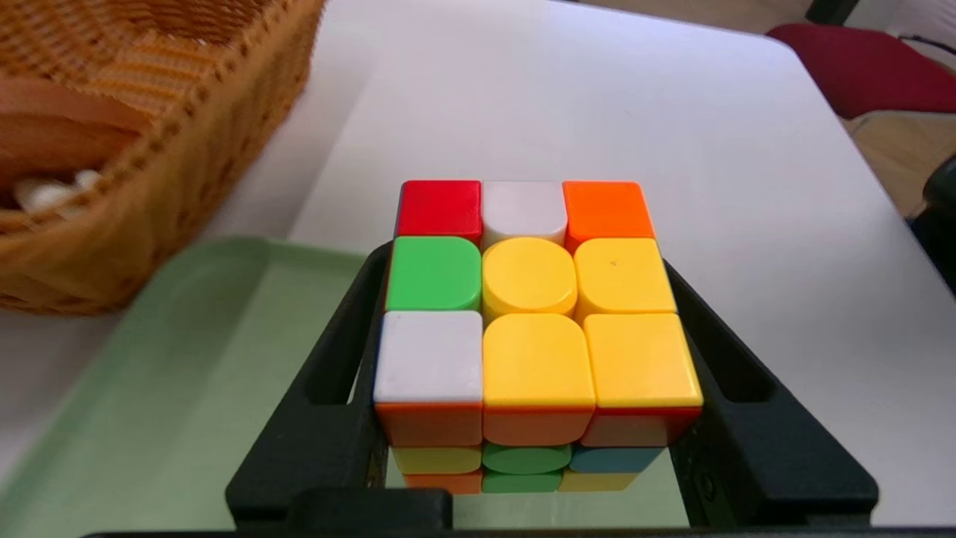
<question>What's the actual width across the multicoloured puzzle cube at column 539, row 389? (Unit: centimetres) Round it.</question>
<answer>6 centimetres</answer>
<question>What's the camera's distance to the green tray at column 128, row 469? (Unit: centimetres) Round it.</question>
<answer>18 centimetres</answer>
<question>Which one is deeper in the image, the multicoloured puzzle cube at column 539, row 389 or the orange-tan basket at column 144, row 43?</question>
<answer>the orange-tan basket</answer>
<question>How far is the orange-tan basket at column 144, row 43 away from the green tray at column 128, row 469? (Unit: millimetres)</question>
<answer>313 millimetres</answer>
